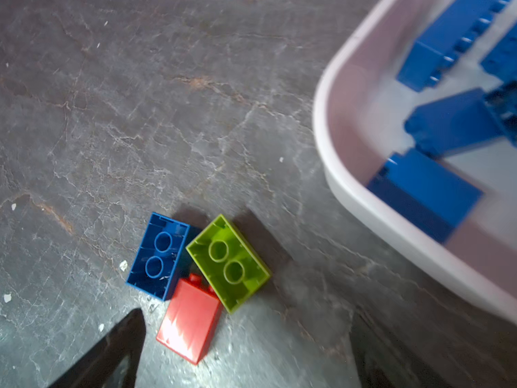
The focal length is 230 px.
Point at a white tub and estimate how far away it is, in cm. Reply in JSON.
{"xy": [505, 260], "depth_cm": 12.7}
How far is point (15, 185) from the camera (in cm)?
23.3
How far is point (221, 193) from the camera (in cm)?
18.0
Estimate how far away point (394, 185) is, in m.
0.121
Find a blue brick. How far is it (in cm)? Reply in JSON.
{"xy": [446, 39], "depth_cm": 13.5}
